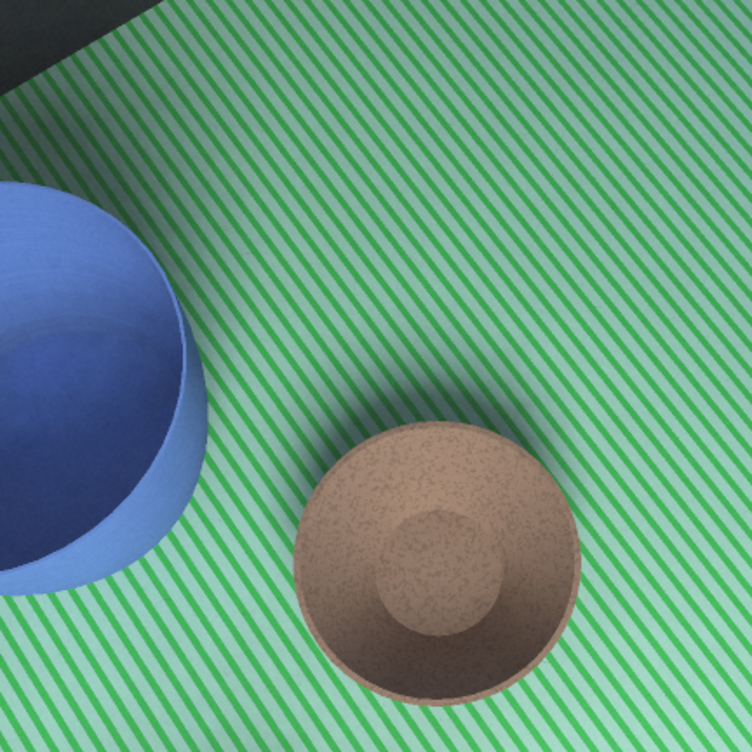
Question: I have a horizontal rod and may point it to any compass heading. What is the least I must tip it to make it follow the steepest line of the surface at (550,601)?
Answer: 47 deg

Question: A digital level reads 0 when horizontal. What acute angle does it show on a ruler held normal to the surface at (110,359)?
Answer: 90 deg

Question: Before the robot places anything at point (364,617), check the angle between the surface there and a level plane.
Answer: 46 deg

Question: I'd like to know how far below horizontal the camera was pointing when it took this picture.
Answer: 71 deg

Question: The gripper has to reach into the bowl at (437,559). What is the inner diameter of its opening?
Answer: 16.0 cm

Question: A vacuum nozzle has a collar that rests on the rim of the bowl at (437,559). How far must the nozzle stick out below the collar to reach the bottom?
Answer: 4.4 cm

